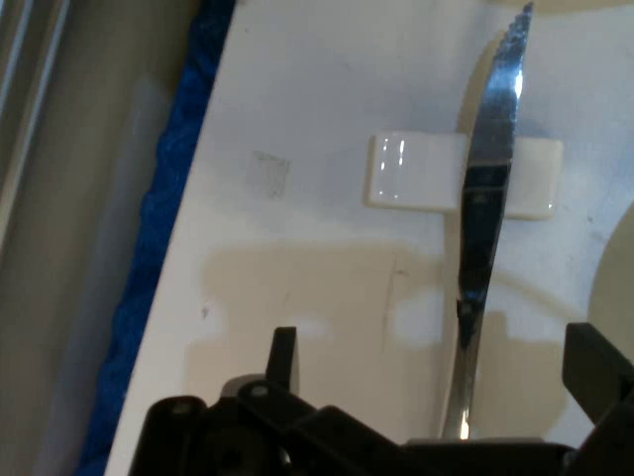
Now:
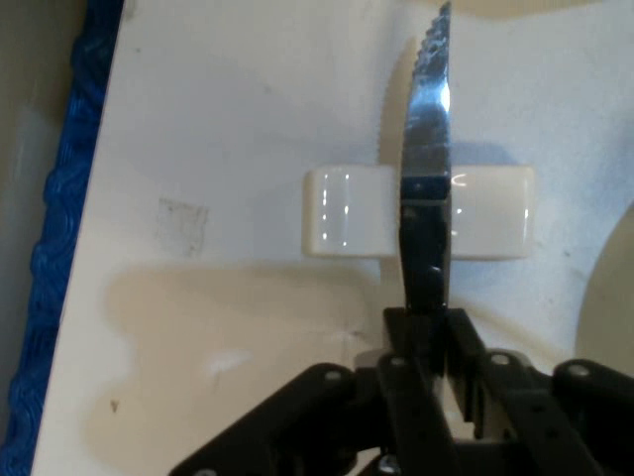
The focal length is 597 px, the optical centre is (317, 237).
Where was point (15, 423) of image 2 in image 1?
[117, 344]
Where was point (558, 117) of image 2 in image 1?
[593, 101]
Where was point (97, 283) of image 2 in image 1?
[200, 213]
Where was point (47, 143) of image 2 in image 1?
[161, 107]
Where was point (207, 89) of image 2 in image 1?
[297, 64]
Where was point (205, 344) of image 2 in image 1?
[279, 269]
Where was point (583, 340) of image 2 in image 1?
[596, 294]
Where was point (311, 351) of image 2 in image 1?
[363, 283]
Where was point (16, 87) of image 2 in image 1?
[141, 57]
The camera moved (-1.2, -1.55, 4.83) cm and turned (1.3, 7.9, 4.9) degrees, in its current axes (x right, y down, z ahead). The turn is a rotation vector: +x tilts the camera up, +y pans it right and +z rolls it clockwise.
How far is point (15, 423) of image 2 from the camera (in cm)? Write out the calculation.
Same point in image 1: (117, 344)
Lens distortion: small
With the camera's turn undone = (117, 344) rotated by (-1.3, -7.9, -4.9) degrees = (31, 386)
Disparity in y = 386 − 423 = -37 px
Pixels from centre = 386 − 237 = 149 px
Depth = (focal length × move down − pixels from centre × move ahead) ÷ disparity = (597 × (-1.55) − 149 × 4.83) ÷ (-37) = (-925.35 − 719.67) ÷ (-37) = -1645.02 ÷ (-37) = 44.5 cm
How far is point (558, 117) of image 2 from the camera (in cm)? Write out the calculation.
Same point in image 1: (593, 101)
Lens distortion: small
With the camera's turn undone = (593, 101) rotated by (-1.3, -7.9, -4.9) degrees = (486, 103)
Disparity in x = 486 − 558 = -72 px
Pixels from centre = 486 − 317 = 169 px
Depth = (focal length × move right − pixels from centre × move ahead) ÷ disparity = (597 × (-1.2) − 169 × 4.83) ÷ (-72) = (-716.4 − 816.27) ÷ (-72) = -1532.67 ÷ (-72) = 21.3 cm
